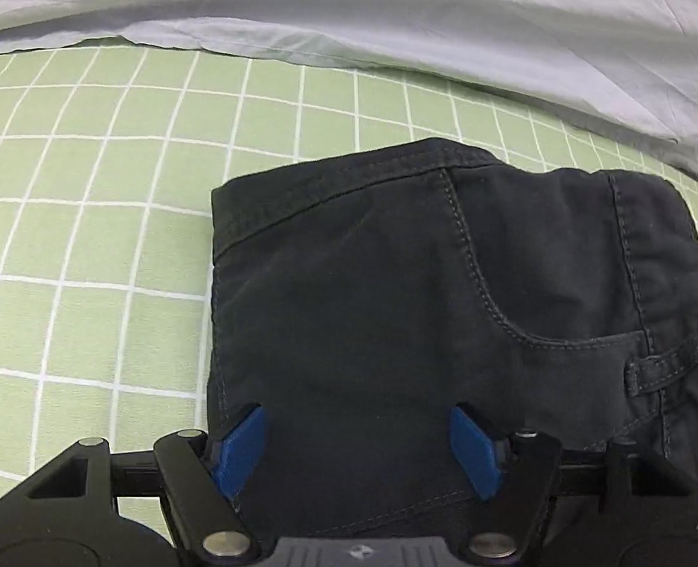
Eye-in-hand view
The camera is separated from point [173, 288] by twenty centimetres.
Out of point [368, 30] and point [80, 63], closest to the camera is point [80, 63].
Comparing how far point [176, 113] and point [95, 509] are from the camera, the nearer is point [95, 509].
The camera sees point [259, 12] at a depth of twenty-eight centimetres.
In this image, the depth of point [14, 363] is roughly sixteen centimetres.
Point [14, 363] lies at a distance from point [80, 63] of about twenty-one centimetres.
